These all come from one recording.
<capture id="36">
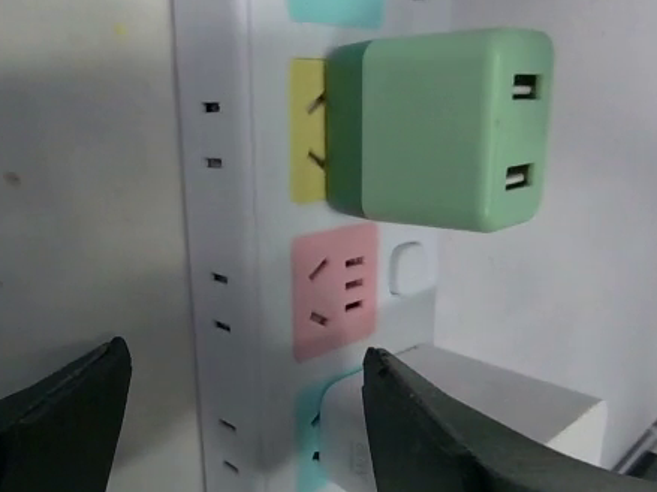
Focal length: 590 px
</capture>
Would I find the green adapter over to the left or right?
Right.
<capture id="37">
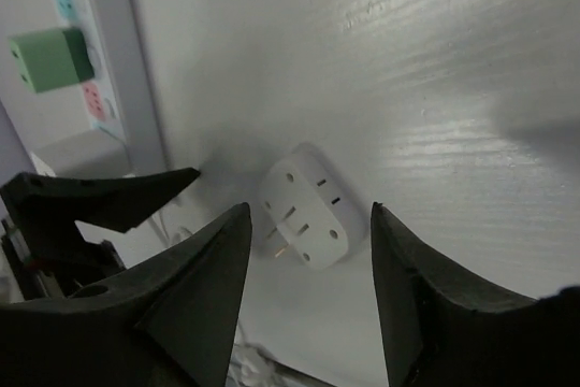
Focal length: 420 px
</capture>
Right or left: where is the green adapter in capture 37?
Left.
